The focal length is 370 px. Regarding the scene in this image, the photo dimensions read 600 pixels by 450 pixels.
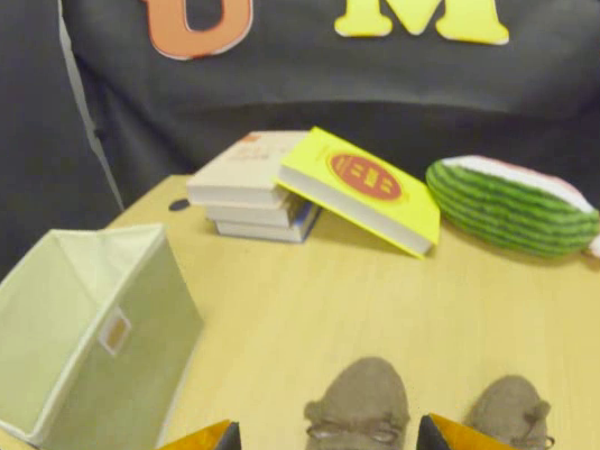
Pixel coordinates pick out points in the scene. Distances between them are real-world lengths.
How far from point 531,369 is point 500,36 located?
2.185 ft

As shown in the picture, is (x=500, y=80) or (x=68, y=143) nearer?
(x=500, y=80)

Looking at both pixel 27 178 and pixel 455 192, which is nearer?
pixel 455 192

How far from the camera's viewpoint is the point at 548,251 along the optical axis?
489 mm

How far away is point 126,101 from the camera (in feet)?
2.991

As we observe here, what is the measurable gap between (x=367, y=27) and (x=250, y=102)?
0.320 m

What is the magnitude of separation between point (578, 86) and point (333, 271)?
2.146ft

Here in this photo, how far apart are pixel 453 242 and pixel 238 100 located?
0.584 metres

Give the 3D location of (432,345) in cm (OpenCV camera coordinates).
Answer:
(15.7, 15.9, 39.2)

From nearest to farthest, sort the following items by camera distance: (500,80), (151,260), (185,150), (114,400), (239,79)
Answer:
(114,400) < (151,260) < (500,80) < (239,79) < (185,150)

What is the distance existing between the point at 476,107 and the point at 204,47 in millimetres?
600

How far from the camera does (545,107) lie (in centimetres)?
58.8

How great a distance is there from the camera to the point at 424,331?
414 mm

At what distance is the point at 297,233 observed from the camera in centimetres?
61.5

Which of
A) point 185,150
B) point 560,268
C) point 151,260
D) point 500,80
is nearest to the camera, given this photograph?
point 151,260

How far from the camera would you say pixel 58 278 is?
418 millimetres

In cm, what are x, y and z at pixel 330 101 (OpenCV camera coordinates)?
(5.9, -30.3, 74.2)

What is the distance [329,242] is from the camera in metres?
0.619

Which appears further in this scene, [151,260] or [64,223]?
[64,223]

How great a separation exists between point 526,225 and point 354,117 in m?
0.428

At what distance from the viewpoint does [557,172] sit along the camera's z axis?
0.654 m

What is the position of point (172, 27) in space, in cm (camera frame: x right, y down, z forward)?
(-30.6, -55.6, 72.0)

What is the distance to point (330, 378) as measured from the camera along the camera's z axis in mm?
370
